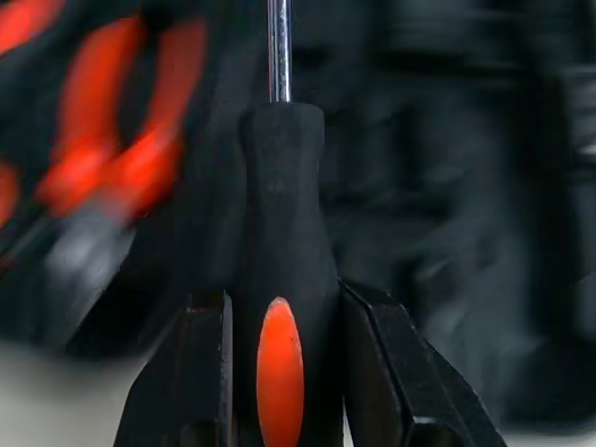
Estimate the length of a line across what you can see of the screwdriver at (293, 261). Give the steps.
Actual span ≈ 1.7 cm
Opposite edges: (242, 263), (334, 261)
Apparent span = √((334 - 242)² + (263 - 261)²) = 92 px
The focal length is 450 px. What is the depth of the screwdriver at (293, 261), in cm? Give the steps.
Distance from the camera = focal length × actual span / apparent span = 450 × 1.7 / 92 = 8.3 cm
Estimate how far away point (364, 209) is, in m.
0.171
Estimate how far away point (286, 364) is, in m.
0.077
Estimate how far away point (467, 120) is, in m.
0.181
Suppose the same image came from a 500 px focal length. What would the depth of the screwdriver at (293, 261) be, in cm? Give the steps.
Distance from the camera = focal length × actual span / apparent span = 500 × 1.7 / 92 = 9.2 cm
